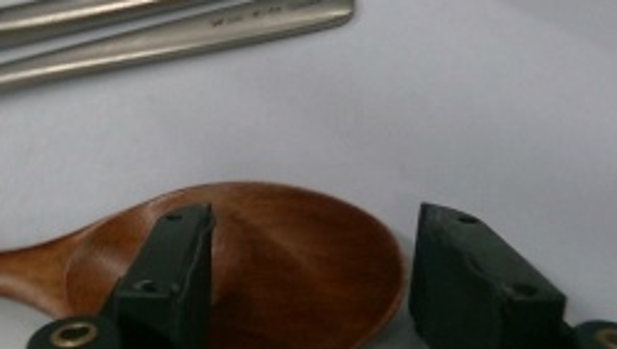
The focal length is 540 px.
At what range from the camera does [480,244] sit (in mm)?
81

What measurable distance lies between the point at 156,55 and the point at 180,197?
5.4cm

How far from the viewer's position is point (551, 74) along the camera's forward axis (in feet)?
0.43

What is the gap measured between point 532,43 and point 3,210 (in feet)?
0.43

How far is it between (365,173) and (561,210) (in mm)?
41

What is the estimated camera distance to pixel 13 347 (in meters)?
0.10

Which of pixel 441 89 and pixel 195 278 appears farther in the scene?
pixel 441 89

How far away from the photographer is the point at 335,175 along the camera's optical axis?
123 millimetres

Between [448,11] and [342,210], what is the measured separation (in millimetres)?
72

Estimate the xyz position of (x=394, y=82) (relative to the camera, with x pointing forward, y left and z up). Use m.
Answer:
(0.132, -0.020, 0.022)

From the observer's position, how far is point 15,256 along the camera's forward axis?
0.11 metres

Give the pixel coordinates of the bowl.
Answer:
(281, 278)

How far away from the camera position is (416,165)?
12.2 centimetres

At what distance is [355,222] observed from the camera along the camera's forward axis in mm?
95

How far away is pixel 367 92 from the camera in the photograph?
131mm

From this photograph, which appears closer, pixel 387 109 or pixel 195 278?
pixel 195 278

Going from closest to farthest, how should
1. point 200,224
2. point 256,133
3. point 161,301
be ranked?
point 161,301
point 200,224
point 256,133

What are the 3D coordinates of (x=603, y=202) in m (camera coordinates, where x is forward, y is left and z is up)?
(0.116, -0.061, -0.006)
